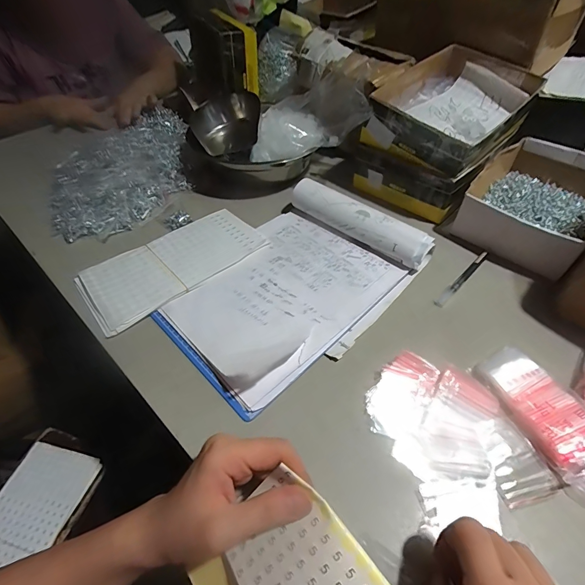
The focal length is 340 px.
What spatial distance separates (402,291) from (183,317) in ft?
0.919

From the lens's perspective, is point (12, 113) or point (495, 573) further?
point (12, 113)

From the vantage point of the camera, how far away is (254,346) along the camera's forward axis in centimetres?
38.7

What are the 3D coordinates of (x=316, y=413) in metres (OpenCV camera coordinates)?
(0.024, 0.123, 0.349)

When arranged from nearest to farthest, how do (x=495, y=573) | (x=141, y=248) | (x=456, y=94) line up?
(x=495, y=573), (x=141, y=248), (x=456, y=94)

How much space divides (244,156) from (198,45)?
48.8cm

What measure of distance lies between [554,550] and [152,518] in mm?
316

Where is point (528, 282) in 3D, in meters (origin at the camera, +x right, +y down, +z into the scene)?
(0.318, -0.013, 0.464)

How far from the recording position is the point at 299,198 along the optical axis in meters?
0.540

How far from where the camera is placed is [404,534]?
0.912 ft

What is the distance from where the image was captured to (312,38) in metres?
0.651

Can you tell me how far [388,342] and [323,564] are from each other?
0.755ft

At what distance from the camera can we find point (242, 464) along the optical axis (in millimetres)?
246

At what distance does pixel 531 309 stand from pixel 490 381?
0.471ft

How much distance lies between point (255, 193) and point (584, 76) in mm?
663

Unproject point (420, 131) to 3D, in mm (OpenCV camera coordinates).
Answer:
(184, -231, 494)

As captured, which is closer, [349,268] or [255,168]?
[349,268]

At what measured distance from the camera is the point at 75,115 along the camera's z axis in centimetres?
89.0

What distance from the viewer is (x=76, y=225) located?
553mm

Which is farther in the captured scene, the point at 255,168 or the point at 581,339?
the point at 255,168

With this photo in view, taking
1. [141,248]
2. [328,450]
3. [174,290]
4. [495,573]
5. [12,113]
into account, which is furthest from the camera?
[12,113]

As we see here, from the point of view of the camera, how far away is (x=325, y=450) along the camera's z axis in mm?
327

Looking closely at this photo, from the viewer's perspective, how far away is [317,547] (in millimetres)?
235
